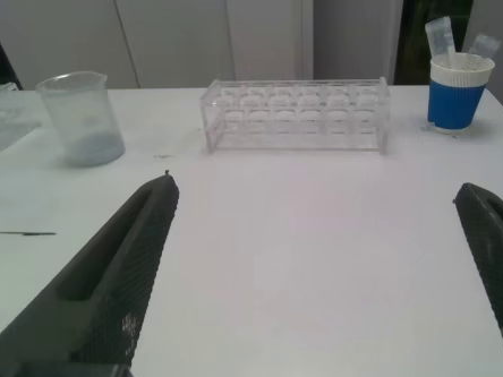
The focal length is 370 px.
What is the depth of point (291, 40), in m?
1.10
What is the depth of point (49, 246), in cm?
36.7
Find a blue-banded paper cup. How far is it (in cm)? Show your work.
Position in the image: (455, 84)
Edge pixels: (459, 132), (463, 54)
Apparent span = sqrt((463 - 459)**2 + (132 - 54)**2) = 78 px
True span ~ 10.4 cm
Distance = focal length * true span / apparent span = 370 * 10.4 / 78 = 49.3 cm
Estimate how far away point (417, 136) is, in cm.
50.4
